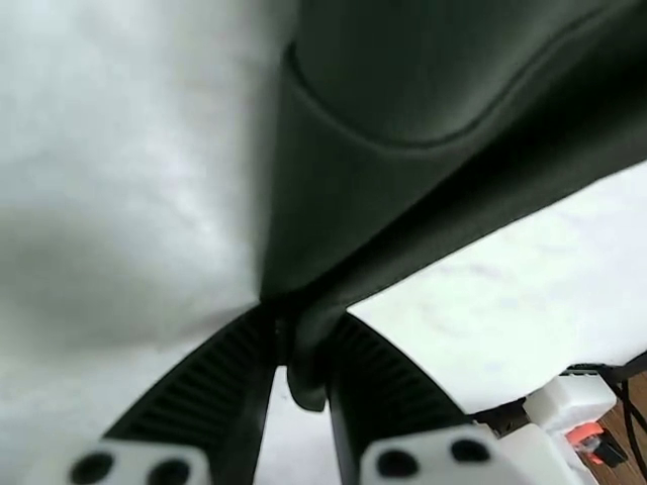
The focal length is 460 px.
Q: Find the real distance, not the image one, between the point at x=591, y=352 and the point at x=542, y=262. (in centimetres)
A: roughly 10.1 centimetres
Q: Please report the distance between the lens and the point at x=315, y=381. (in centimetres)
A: roughly 12.3 centimetres
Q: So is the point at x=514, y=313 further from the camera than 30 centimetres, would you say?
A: no
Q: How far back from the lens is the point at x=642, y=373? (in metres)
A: roughly 0.257 metres
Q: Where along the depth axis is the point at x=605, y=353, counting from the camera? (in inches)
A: roughly 8.5 inches
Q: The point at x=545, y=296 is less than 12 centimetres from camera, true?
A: no
